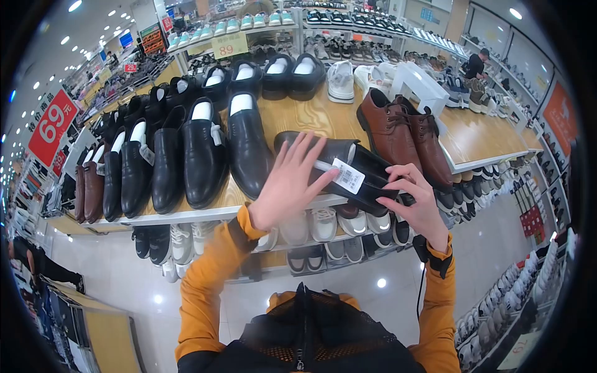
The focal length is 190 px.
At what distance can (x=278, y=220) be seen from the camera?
287 millimetres

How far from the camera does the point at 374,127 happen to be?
1.351ft

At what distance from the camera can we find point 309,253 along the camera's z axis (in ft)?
3.159

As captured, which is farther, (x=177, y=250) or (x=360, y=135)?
(x=177, y=250)

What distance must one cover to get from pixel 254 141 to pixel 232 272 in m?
0.252

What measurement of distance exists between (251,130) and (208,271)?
0.282 m

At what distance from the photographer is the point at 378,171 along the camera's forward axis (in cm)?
33.8

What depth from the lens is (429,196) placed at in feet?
0.781

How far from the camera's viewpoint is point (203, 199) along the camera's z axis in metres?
0.361

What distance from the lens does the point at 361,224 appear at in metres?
0.650

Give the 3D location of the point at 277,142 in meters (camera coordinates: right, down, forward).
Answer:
(-0.031, -0.089, 0.405)

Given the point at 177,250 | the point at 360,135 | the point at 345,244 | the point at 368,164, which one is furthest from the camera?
the point at 345,244

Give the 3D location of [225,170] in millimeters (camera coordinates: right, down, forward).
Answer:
(-144, -30, 396)

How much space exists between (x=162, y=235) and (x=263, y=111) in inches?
24.21

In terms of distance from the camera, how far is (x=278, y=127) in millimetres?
479

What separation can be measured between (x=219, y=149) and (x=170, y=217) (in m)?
0.187

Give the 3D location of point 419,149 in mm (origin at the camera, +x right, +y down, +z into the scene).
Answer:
(292, -80, 365)

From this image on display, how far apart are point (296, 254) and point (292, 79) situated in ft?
2.733

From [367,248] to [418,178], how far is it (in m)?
1.005

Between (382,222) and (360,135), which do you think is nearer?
(360,135)

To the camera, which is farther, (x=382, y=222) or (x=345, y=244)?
(x=345, y=244)

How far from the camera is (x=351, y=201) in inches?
14.11

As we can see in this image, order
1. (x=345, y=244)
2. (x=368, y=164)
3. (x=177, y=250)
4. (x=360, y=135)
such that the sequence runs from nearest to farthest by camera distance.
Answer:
(x=368, y=164) < (x=360, y=135) < (x=177, y=250) < (x=345, y=244)
